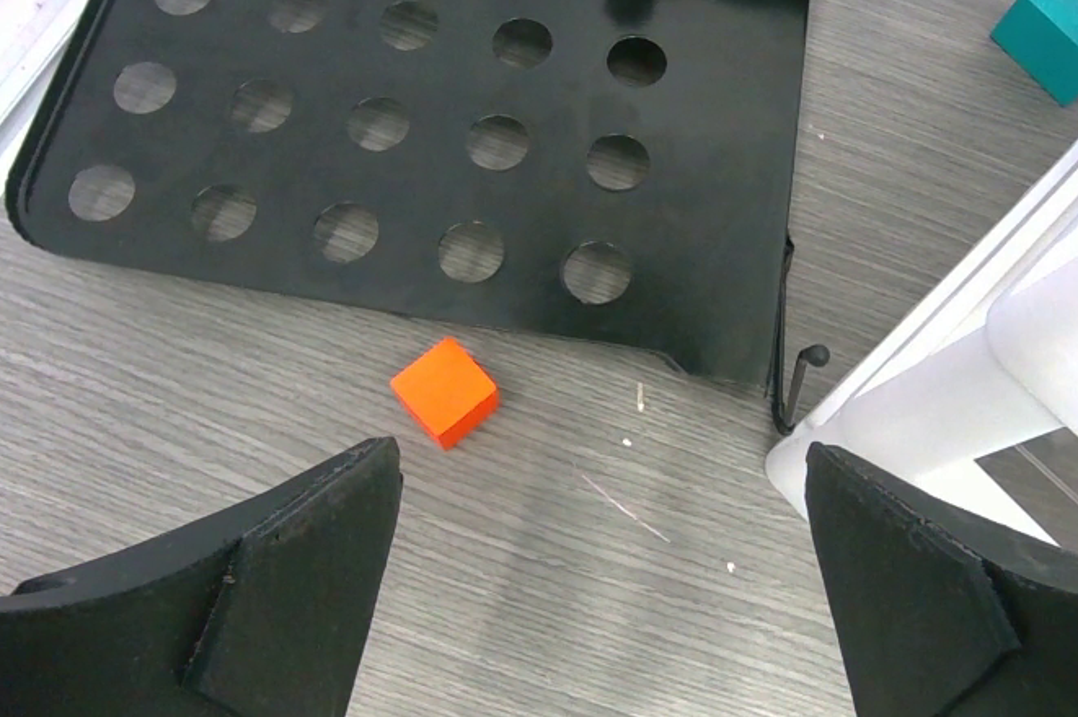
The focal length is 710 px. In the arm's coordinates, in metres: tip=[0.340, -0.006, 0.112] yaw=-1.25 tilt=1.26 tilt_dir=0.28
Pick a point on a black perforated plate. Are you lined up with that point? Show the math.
Black perforated plate: pixel (284, 126)
Spot straight below the gripper: (568, 535)
Error right in the image ≈ -0.112 m
Error up in the image ≈ 0.149 m
Image right, in the arm's axes = (cos(yaw), sin(yaw)) = (cos(-1.25), sin(-1.25)) = (0.315, -0.949)
Image up, in the arm's axes = (-sin(yaw), cos(yaw)) = (0.949, 0.315)
Move = error right * image right + error up * image up = -0.112 * (0.315, -0.949) + 0.149 * (0.949, 0.315) = (0.106, 0.153) m
Target = tip + move = (0.340, -0.006) + (0.106, 0.153) = (0.446, 0.147) m
Length of the move = sqrt(0.106^2 + 0.153^2) = 0.186 m
Lined up (within 0.02 m)? 0.186 >= 0.02, so no
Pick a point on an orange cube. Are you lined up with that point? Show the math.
Orange cube: pixel (447, 390)
Spot straight below the gripper: (568, 535)
Error right in the image ≈ -0.041 m
Error up in the image ≈ 0.042 m
Image right, in the arm's axes = (cos(yaw), sin(yaw)) = (cos(-1.25), sin(-1.25)) = (0.315, -0.949)
Image up, in the arm's axes = (-sin(yaw), cos(yaw)) = (0.949, 0.315)
Move = error right * image right + error up * image up = -0.041 * (0.315, -0.949) + 0.042 * (0.949, 0.315) = (0.027, 0.052) m
Target = tip + move = (0.340, -0.006) + (0.027, 0.052) = (0.367, 0.046) m
Length of the move = sqrt(0.027^2 + 0.052^2) = 0.059 m
Lined up (within 0.02 m)? 0.059 >= 0.02, so no
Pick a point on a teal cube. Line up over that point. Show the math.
Teal cube: pixel (1057, 33)
Spot straight below the gripper: (568, 535)
Error right in the image ≈ 0.208 m
Error up in the image ≈ 0.216 m
Image right, in the arm's axes = (cos(yaw), sin(yaw)) = (cos(-1.25), sin(-1.25)) = (0.315, -0.949)
Image up, in the arm's axes = (-sin(yaw), cos(yaw)) = (0.949, 0.315)
Move = error right * image right + error up * image up = 0.208 * (0.315, -0.949) + 0.216 * (0.949, 0.315) = (0.271, -0.129) m
Target = tip + move = (0.340, -0.006) + (0.271, -0.129) = (0.611, -0.135) m
Length of the move = sqrt(0.271^2 + (-0.129)^2) = 0.300 m
Lined up before the move (within 0.02 m)? 0.300 >= 0.02, so no
